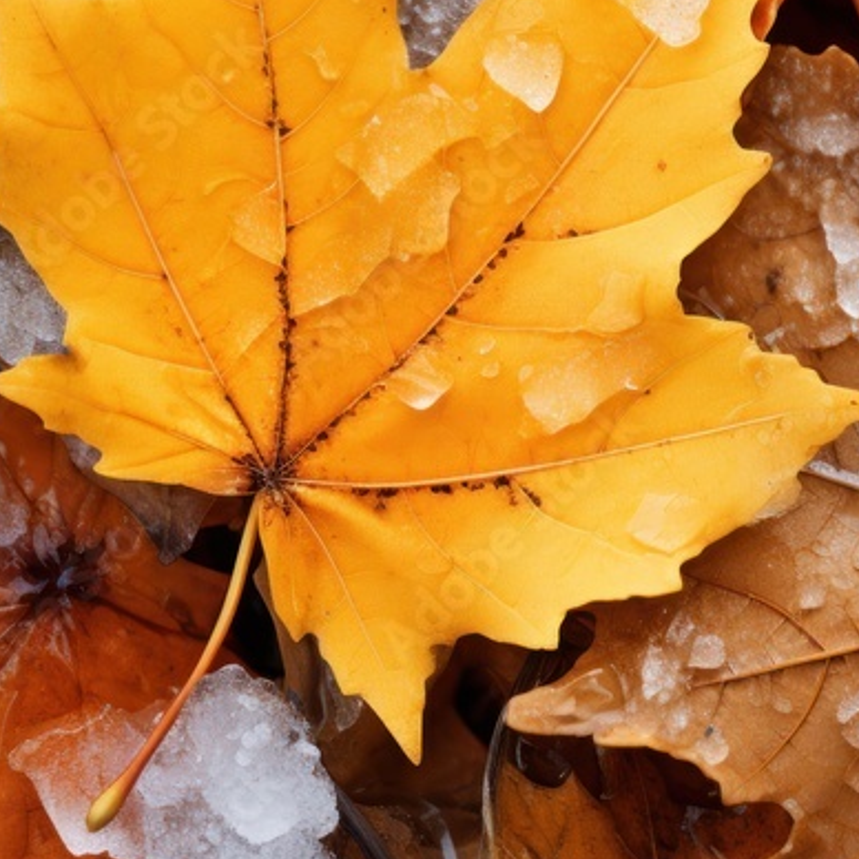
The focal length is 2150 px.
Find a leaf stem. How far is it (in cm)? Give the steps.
Position in the image: (178, 700)
Edge pixels: (98, 829), (257, 497)
Apparent size = √((257 − 98)² + (829 − 497)²) = 368 px
Real size ≈ 3.5 cm
Distance = focal length × real size / apparent size = 2150 × 3.5 / 368 = 20.4 cm
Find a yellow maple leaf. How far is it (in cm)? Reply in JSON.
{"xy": [381, 246], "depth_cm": 20.2}
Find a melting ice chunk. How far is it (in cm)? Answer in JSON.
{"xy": [211, 851], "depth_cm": 22.4}
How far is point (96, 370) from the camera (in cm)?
20.6
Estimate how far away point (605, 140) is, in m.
0.197
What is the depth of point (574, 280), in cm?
19.9
